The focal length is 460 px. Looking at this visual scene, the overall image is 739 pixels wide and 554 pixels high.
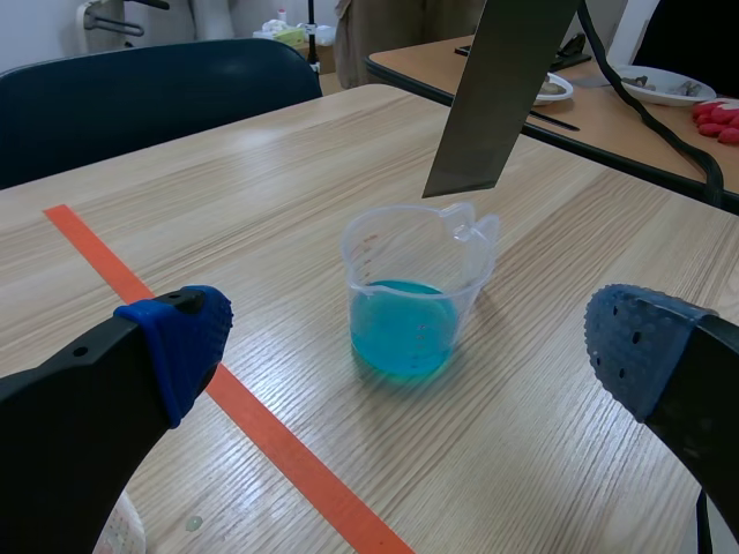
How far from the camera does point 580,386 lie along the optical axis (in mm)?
311

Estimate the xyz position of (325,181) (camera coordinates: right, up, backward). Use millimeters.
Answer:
(-53, 114, -496)

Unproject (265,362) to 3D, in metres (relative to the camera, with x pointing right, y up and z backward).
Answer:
(-0.073, -0.052, -0.308)

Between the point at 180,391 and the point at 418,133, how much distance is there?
57.3cm

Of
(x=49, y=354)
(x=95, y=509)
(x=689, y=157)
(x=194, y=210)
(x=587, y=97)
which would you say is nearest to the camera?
(x=95, y=509)

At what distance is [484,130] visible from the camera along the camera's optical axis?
197 millimetres

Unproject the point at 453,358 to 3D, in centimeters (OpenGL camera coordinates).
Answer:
(5.7, -5.1, -32.2)

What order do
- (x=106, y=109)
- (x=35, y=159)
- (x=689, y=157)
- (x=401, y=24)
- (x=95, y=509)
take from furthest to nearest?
(x=401, y=24), (x=689, y=157), (x=106, y=109), (x=35, y=159), (x=95, y=509)

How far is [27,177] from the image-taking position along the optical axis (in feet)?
1.569

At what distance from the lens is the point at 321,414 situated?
0.281m

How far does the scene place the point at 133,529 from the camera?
0.719ft

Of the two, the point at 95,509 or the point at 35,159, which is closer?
the point at 95,509

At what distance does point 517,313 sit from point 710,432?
0.293 m

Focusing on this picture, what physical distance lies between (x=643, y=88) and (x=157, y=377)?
0.937m

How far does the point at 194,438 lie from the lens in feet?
0.864

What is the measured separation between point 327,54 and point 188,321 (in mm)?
2514

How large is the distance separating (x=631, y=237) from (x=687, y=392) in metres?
0.436

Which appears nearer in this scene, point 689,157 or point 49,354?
point 49,354

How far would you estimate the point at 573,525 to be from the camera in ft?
0.789

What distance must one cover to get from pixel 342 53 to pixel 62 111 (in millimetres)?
855

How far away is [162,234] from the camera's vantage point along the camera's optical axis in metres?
0.406

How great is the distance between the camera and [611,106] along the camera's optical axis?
2.442 feet

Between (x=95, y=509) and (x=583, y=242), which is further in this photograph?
(x=583, y=242)
